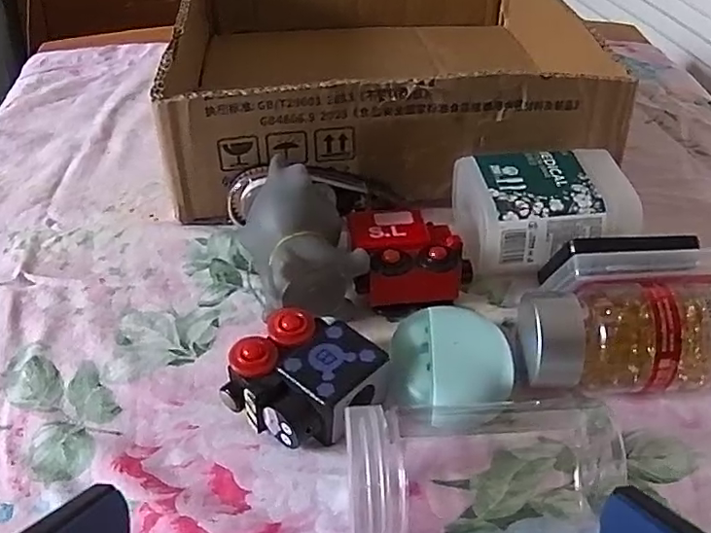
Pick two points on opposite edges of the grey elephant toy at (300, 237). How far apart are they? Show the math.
Real size ≈ 4.5 cm
Endpoints: (252, 264), (339, 216)
Apparent size = √((339 − 252)² + (264 − 216)²) = 99 px
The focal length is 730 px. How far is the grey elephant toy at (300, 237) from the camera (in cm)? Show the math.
Distance = focal length × real size ÷ apparent size = 730 × 4.5 ÷ 99 = 33.2 cm
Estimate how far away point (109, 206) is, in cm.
38.7
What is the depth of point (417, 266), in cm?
31.7
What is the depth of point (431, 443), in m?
0.28
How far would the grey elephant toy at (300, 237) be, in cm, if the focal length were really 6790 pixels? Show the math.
Distance = focal length × real size ÷ apparent size = 6790 × 4.5 ÷ 99 = 308.6 cm
